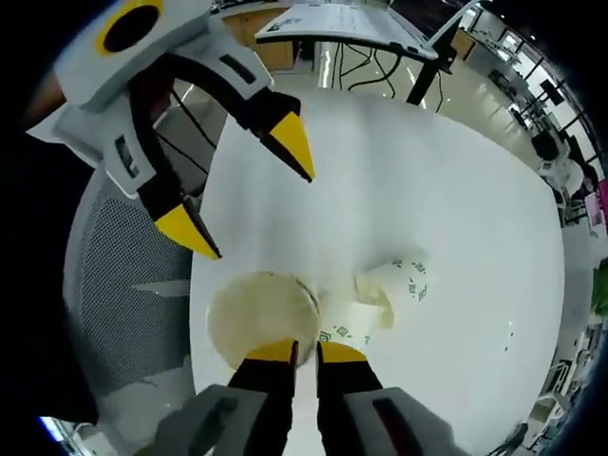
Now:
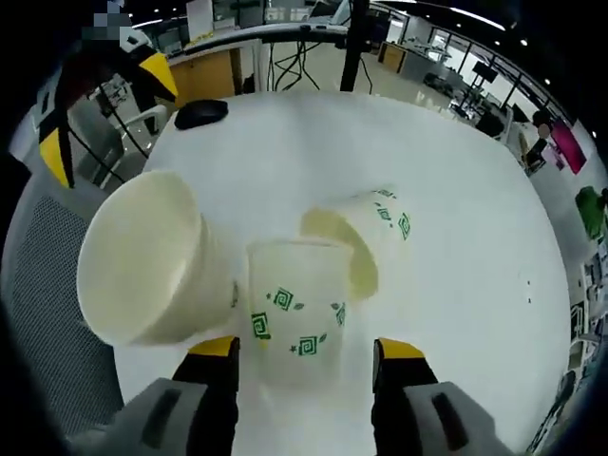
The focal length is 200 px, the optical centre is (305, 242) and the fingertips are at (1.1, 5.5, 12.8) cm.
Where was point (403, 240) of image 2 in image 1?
[420, 300]
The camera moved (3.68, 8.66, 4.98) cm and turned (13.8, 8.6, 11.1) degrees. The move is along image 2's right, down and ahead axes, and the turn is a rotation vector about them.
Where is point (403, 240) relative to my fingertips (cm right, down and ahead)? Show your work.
Same point in image 1: (420, 300)
Lens distortion: too large to triangulate
Estimated depth ~ 13.5 cm
Right of the camera ~ 7.3 cm
Down from the camera ~ -0.1 cm
From the fingertips = (right, down, depth) - fingertips = (7.3, -0.1, 13.5) - (1.1, 5.5, 12.8) = (6.2, -5.6, 0.7) cm
Would closing now pinch that exact spot? no
